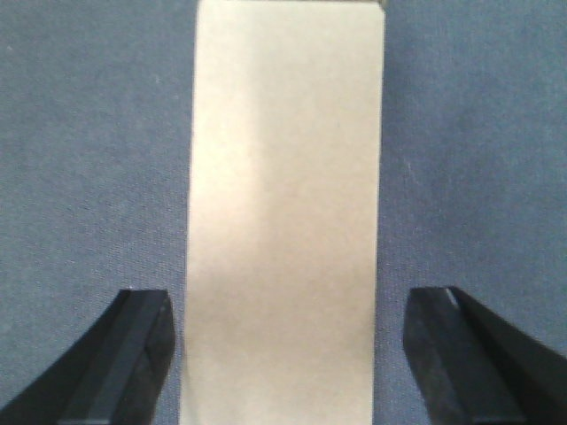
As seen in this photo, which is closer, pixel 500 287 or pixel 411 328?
pixel 411 328

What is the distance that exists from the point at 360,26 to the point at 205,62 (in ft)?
0.152

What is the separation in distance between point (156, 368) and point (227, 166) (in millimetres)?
58

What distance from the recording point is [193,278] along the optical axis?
12.5 cm

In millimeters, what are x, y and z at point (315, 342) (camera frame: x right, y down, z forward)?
(9, 41, 125)

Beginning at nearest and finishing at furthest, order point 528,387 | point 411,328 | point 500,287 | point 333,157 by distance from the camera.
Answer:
point 528,387
point 411,328
point 333,157
point 500,287

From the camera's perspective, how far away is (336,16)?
129 millimetres

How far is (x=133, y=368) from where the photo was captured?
7.9 centimetres

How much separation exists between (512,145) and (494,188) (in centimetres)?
2.9

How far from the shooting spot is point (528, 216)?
27.2cm

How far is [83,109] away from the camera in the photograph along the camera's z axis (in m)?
0.280

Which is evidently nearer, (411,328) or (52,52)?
(411,328)

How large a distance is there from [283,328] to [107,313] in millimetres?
50

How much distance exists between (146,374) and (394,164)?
222mm

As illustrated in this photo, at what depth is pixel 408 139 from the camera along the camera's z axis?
0.277 m

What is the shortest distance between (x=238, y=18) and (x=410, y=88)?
0.176 m

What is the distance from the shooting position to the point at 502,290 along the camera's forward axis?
272mm

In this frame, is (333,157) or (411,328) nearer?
(411,328)

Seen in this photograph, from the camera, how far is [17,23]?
0.934 ft

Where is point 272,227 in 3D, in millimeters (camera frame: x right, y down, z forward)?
(-3, 9, 127)

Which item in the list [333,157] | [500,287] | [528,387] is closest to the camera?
[528,387]

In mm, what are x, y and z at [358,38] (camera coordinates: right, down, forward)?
(22, -47, 129)

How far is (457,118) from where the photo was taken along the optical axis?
27.6 centimetres
